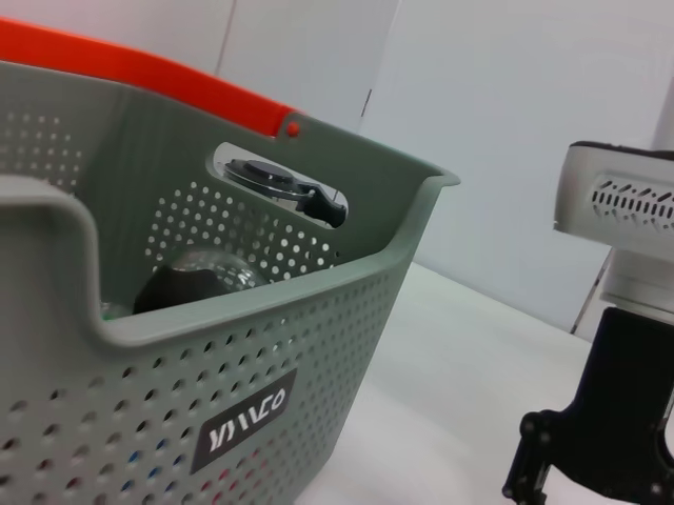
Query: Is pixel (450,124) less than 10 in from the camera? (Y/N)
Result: N
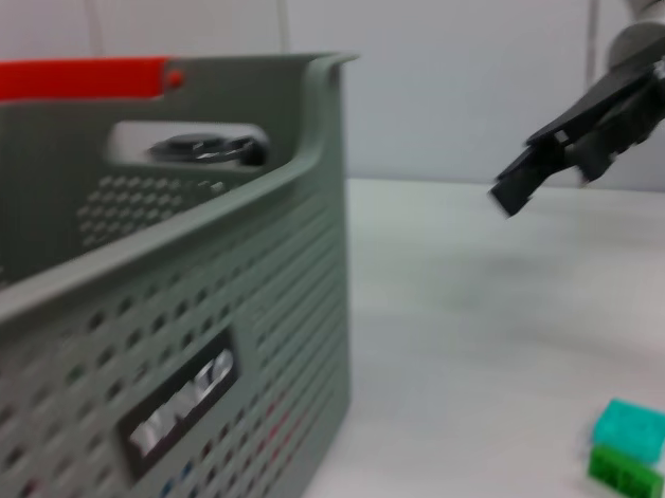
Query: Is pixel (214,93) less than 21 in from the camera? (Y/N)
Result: Y
